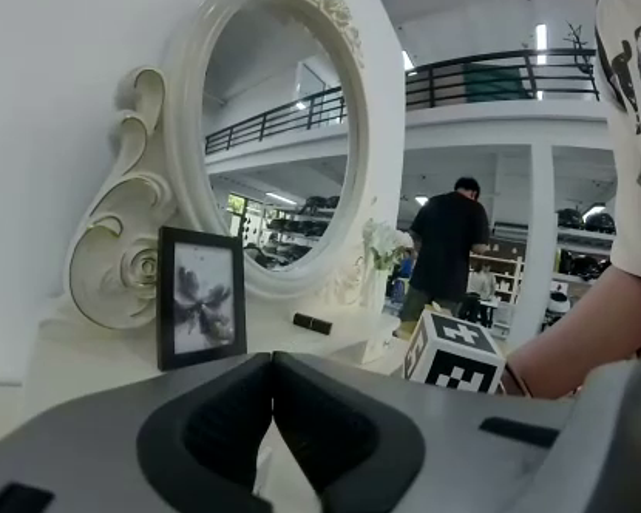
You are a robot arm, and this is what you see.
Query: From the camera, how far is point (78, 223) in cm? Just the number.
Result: 18.2
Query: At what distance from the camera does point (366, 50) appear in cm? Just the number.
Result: 54.4
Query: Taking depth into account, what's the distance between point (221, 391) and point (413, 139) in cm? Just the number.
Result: 337.7
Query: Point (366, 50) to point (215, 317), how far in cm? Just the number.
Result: 77.8
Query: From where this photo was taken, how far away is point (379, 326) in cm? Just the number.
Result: 58.1
